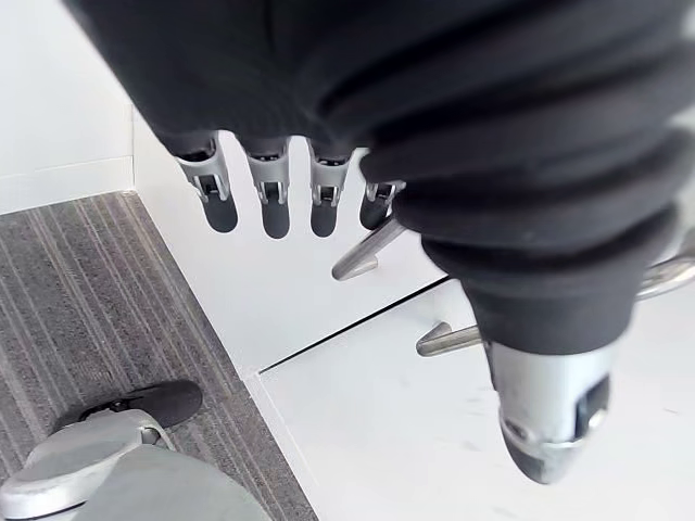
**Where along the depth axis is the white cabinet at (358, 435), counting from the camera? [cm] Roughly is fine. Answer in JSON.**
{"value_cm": 40}

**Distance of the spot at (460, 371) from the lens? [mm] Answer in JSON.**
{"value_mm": 220}

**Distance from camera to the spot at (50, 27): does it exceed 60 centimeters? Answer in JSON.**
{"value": false}

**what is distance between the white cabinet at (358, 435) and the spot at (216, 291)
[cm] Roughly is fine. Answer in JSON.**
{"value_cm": 31}

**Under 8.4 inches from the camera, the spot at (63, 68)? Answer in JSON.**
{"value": false}

